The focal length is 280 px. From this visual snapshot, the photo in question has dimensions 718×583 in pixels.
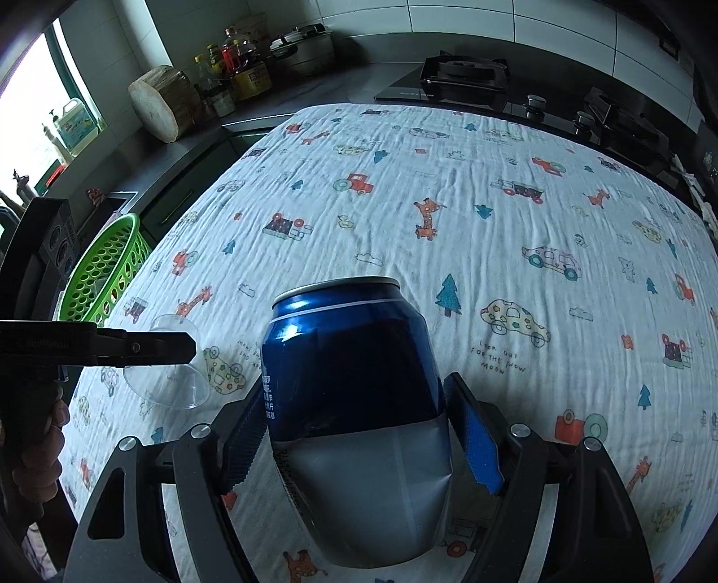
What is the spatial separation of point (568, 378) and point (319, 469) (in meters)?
0.156

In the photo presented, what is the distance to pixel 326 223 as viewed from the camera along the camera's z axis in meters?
0.237

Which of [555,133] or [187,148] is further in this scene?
[187,148]

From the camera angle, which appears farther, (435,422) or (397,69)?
(397,69)

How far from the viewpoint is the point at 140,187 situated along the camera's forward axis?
0.510m

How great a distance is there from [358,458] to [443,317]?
0.117m

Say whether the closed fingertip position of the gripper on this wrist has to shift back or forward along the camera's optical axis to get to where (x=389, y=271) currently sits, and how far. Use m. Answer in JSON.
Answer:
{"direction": "forward", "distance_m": 0.069}

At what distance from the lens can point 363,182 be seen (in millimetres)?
260

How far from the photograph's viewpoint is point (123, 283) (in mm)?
304

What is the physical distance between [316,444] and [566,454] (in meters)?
0.080

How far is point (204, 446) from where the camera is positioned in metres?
0.064

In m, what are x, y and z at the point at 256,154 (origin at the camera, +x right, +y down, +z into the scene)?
(-0.157, -0.231, 0.359)

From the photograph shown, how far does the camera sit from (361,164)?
0.281 m

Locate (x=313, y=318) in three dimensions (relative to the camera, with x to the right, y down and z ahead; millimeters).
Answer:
(-14, 4, 87)

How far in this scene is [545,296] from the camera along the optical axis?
0.163 meters

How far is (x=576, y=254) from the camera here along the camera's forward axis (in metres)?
0.174

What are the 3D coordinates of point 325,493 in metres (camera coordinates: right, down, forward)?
(-0.010, 0.060, 0.073)

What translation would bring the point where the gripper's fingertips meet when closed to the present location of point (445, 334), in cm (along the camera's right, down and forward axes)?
(5.4, -1.8, 3.7)

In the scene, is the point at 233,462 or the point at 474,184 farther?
the point at 474,184

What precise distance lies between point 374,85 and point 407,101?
0.612ft

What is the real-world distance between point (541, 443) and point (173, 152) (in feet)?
3.023

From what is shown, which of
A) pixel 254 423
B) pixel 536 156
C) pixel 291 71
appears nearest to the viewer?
pixel 254 423

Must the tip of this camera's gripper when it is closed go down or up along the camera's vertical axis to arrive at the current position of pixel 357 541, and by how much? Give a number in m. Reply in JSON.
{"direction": "down", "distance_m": 0.044}

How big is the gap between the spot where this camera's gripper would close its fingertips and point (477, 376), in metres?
0.072

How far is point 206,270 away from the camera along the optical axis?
0.242 meters

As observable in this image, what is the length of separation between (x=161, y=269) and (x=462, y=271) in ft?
1.041

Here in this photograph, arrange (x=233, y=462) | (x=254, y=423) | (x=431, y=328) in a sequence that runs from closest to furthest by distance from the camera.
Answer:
(x=233, y=462) → (x=254, y=423) → (x=431, y=328)
